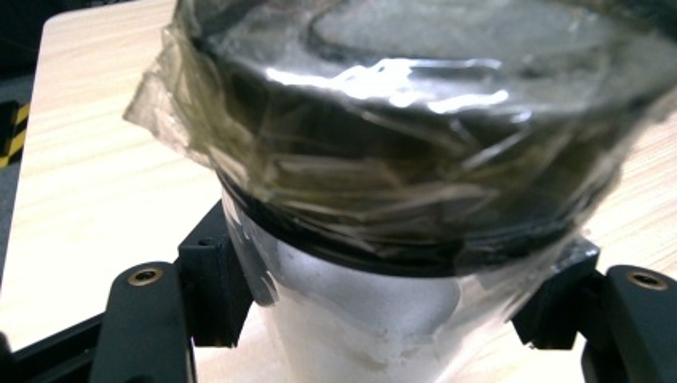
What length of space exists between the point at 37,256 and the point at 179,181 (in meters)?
0.104

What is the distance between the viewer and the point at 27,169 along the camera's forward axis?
0.935 ft

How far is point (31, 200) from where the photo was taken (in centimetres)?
26.6

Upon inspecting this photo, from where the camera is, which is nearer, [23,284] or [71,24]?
[23,284]

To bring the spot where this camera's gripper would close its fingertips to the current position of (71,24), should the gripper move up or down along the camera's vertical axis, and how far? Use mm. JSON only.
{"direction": "up", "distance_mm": 223}

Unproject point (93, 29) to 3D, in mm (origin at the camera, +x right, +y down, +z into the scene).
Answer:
(-310, -206, 435)

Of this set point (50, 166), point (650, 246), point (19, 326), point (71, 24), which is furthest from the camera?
point (71, 24)

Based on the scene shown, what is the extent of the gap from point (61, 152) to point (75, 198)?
2.42 inches

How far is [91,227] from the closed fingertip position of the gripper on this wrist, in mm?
234

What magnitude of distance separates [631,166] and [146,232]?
1.278 ft

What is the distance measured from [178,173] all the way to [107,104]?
0.430 ft

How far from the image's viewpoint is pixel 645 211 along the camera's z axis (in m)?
0.259

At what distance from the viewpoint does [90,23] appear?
447mm

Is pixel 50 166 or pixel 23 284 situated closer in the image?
pixel 23 284

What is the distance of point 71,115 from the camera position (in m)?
0.328

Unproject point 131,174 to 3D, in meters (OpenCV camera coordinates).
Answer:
(-0.169, -0.014, 0.281)

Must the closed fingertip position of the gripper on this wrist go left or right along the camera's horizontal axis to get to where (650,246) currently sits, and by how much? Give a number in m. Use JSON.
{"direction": "right", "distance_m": 0.208}

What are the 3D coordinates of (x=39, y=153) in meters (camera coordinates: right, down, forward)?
(-0.258, -0.033, 0.296)

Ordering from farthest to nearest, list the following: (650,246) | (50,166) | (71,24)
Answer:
(71,24), (50,166), (650,246)

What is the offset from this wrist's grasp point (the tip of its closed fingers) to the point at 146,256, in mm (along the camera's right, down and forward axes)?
(-141, 37, 122)

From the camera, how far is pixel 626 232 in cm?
24.8

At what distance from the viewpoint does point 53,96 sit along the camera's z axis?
0.347 metres

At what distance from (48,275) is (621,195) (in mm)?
419

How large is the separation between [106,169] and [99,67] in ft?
0.553

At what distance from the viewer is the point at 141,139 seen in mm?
307

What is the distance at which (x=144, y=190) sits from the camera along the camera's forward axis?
27.1 cm

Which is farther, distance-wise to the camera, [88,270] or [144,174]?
[144,174]
